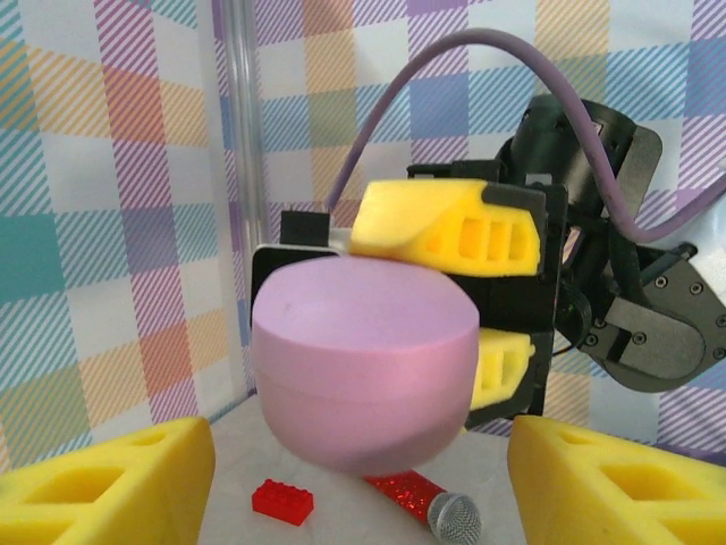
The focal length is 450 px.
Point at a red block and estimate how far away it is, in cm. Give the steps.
Location: (285, 500)
Opposite edges: (254, 492), (311, 511)
Apparent span = sqrt((311 - 254)^2 + (511 - 492)^2) = 60 px
Actual span: about 6.8 cm
Depth = focal length * actual span / apparent span = 450 * 6.8 / 60 = 51.0 cm
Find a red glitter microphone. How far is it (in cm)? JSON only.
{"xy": [437, 512], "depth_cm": 43.1}
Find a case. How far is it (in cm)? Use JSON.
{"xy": [363, 363], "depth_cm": 7.0}
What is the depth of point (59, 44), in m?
0.494
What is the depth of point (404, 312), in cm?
8.2
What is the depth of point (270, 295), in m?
0.088
